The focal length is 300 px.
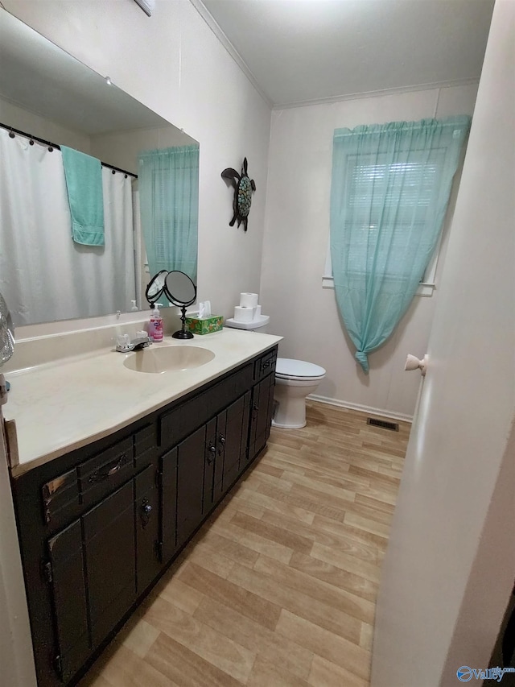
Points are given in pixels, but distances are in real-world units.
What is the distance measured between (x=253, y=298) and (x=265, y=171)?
123cm

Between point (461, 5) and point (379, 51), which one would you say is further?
point (379, 51)

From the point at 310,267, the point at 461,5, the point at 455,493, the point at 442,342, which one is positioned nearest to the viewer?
the point at 455,493

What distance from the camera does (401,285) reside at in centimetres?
239

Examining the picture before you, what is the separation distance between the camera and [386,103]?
7.41ft

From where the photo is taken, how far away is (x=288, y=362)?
2.49 m

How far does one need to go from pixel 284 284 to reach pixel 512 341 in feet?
8.63

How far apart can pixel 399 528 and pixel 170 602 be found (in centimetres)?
89

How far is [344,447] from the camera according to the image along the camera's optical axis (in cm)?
220

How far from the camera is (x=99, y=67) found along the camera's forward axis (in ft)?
3.80

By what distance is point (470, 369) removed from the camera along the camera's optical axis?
1.38ft

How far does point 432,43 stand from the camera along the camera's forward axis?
1777 mm

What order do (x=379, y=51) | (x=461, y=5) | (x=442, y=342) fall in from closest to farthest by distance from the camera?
(x=442, y=342)
(x=461, y=5)
(x=379, y=51)

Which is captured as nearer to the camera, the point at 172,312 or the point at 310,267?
the point at 172,312

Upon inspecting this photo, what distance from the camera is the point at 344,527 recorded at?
150cm

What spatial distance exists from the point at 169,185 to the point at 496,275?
1653mm

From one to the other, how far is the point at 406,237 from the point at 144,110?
6.43 ft

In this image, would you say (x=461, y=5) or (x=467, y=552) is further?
(x=461, y=5)

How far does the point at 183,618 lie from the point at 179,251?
1683mm

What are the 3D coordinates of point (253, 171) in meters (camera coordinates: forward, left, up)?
(2.45, 0.03, 1.43)

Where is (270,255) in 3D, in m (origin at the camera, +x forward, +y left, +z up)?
(2.85, -0.13, 0.85)

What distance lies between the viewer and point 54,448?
644 millimetres

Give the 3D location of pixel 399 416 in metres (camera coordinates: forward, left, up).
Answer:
(2.64, -1.27, -0.66)
